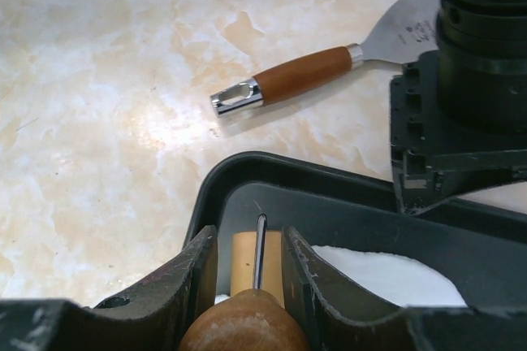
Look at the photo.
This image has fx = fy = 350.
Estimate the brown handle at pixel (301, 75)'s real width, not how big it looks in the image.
approx. 2.5 cm

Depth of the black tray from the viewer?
approx. 25.2 cm

